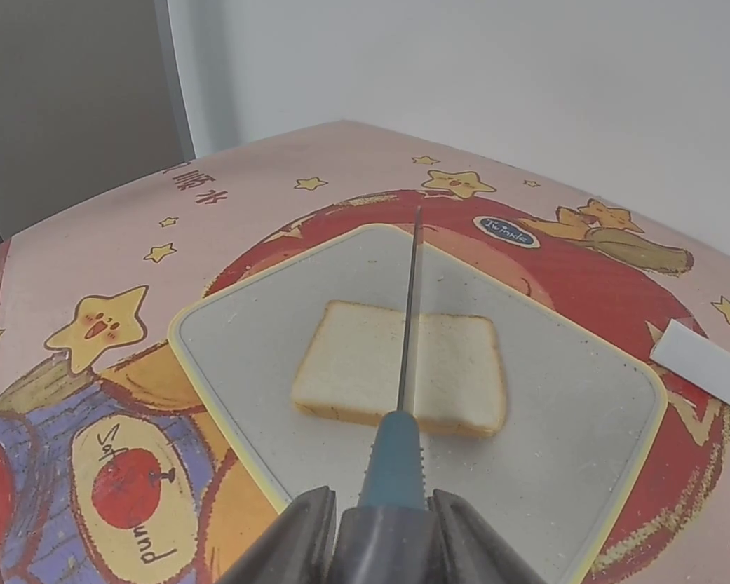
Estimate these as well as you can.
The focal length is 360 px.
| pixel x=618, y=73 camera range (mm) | 310 |
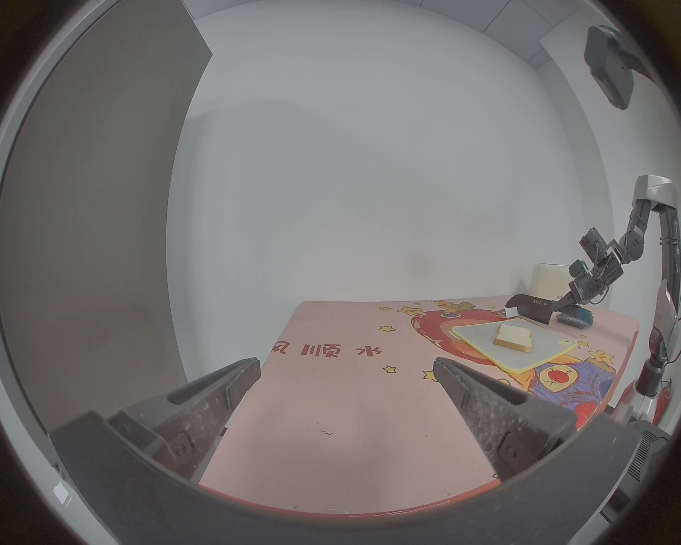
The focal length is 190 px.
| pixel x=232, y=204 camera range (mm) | 576 |
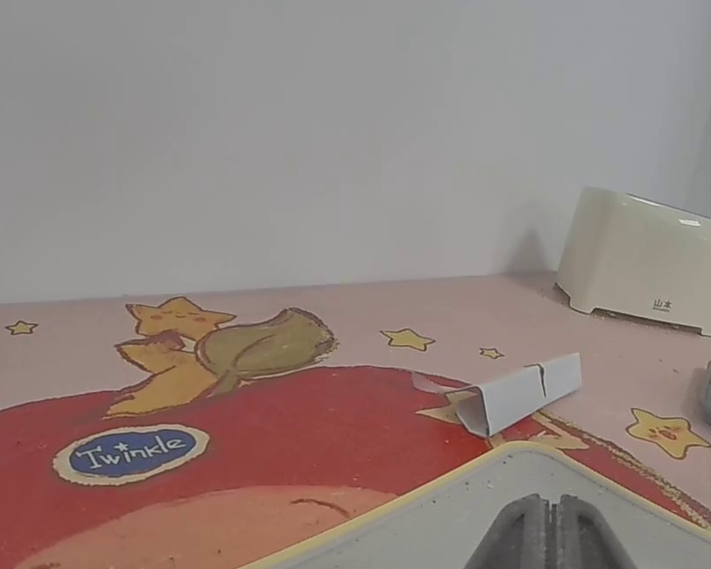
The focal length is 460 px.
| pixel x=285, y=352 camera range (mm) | 311 |
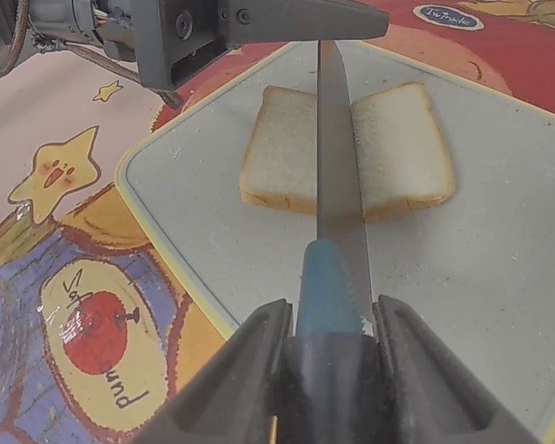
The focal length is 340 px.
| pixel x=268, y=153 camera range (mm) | 175 |
